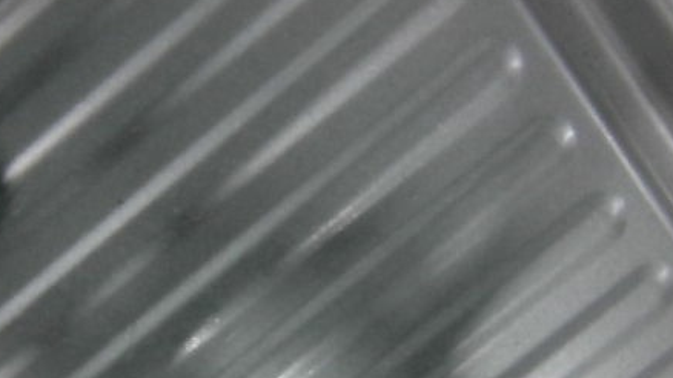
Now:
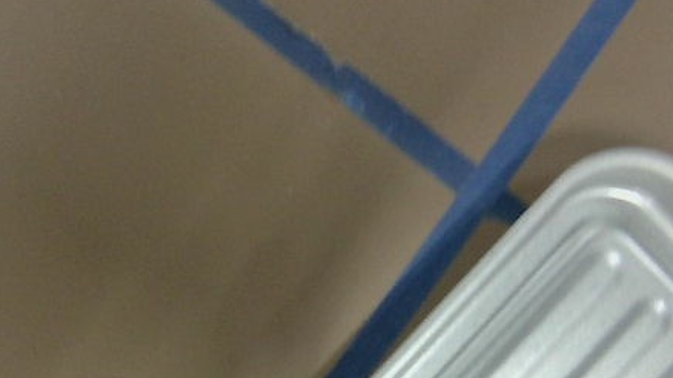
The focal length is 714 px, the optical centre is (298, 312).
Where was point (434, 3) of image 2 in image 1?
out of view
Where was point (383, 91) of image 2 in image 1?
out of view
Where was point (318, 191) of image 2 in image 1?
out of view
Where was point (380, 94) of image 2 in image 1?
out of view
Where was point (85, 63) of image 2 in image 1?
out of view
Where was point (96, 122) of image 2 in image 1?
out of view
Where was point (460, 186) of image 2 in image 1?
out of view
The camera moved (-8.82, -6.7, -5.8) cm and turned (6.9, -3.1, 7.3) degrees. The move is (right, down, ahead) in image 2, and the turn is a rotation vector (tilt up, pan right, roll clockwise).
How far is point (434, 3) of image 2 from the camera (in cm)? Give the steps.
In image 1: out of view, so can't triangulate
Depth ~ 20.0 cm
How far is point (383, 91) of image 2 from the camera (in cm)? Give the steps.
In image 1: out of view, so can't triangulate
Depth ~ 20.1 cm
